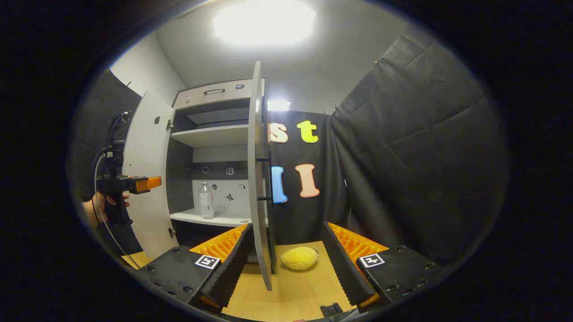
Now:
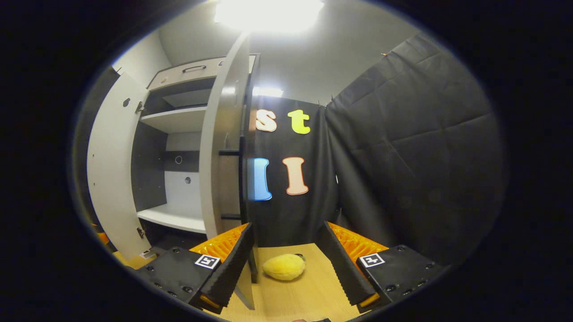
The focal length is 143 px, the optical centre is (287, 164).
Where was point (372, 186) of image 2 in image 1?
[375, 185]
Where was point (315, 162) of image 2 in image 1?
[325, 167]
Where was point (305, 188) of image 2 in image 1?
[316, 191]
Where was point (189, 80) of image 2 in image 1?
[211, 102]
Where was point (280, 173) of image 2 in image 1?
[293, 178]
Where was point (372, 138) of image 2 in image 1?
[371, 142]
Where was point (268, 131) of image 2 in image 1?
[281, 142]
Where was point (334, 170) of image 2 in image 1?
[342, 173]
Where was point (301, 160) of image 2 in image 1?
[311, 166]
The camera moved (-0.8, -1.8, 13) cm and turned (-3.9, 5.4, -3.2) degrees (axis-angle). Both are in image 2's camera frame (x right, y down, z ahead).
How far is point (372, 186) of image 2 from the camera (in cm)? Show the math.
Same point in image 1: (375, 185)
Lens distortion: too large to triangulate
Estimated depth ~ 69.4 cm
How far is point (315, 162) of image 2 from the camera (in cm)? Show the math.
Same point in image 1: (325, 167)
Lens distortion: small
Without the rotation = (325, 167) rotated by (3.9, -5.4, 3.2) degrees = (311, 159)
Shift in x = 311 - 315 = -4 px, too small to triangulate
Estimated depth ~ 109.8 cm
